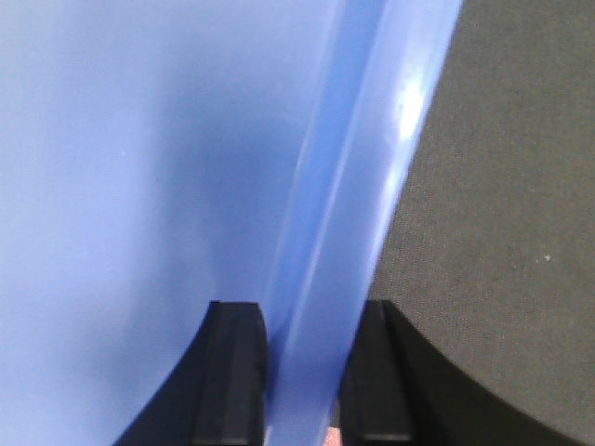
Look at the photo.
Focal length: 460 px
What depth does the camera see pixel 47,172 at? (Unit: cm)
Depth: 14.4 centimeters.
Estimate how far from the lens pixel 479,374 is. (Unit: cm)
29.8 centimeters from the camera.
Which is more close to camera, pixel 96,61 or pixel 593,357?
Pixel 96,61, it seems.
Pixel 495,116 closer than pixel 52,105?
No.
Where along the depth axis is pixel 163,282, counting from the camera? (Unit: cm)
It's about 15.5 centimeters away.
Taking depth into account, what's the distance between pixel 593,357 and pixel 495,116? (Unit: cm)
Looks like 16.8 centimeters.
